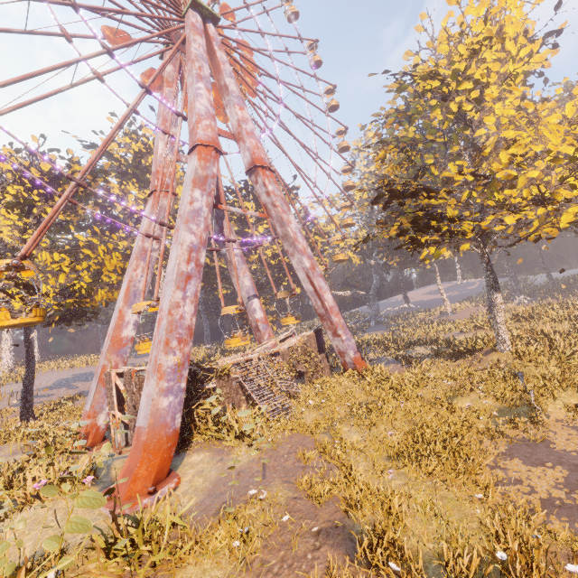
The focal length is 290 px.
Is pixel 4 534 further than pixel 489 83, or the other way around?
pixel 489 83

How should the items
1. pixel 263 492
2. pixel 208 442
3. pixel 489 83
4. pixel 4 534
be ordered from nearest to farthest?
pixel 263 492 < pixel 4 534 < pixel 208 442 < pixel 489 83

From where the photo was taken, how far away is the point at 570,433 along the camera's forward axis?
982cm

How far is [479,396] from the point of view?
1300cm

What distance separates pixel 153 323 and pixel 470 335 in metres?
45.3

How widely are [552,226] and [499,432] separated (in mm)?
13583

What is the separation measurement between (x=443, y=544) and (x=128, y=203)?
5576cm

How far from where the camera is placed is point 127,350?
57.2 ft

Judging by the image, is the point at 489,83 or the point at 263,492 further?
the point at 489,83

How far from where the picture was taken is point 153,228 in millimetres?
17719

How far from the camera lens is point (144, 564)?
20.5 ft

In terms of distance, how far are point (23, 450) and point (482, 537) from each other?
2224 cm

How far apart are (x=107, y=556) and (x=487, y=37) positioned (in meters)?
23.7

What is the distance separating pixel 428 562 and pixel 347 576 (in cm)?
154

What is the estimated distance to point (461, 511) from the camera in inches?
264

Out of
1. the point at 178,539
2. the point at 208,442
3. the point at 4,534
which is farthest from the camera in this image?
the point at 208,442

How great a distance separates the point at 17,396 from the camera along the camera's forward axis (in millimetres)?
28656

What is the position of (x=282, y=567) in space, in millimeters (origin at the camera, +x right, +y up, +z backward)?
(-135, -5551, -5758)

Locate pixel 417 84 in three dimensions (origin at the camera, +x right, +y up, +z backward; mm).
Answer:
(7097, 11281, -15938)

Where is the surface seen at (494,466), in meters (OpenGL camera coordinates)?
(6.23, -5.38, -8.76)

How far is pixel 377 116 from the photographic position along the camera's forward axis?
108 feet

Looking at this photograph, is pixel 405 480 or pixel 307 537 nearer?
pixel 307 537

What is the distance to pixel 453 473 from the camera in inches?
322
